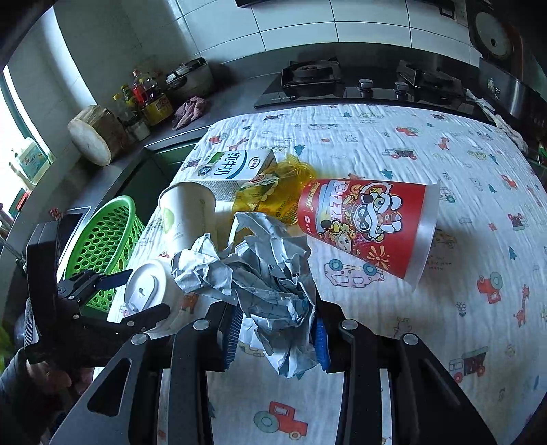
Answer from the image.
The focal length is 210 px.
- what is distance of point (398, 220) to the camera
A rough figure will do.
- 12 centimeters
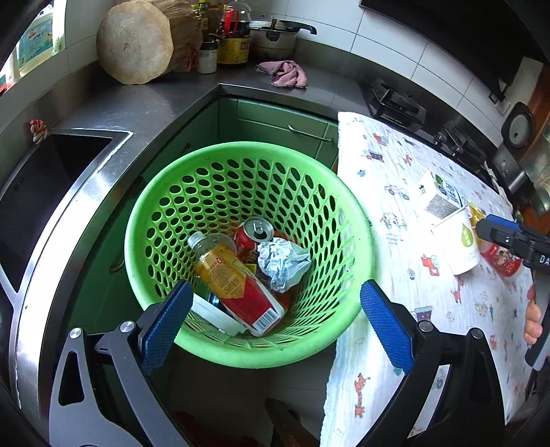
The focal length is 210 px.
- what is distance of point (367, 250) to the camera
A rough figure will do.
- 21 centimeters
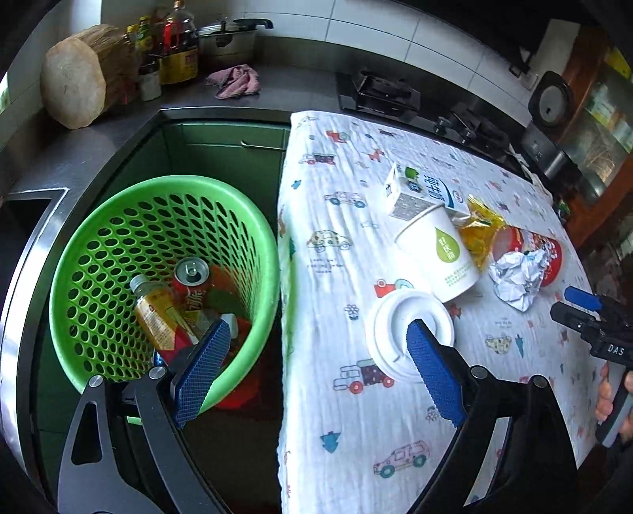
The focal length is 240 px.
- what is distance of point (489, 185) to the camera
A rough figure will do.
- 42 centimeters
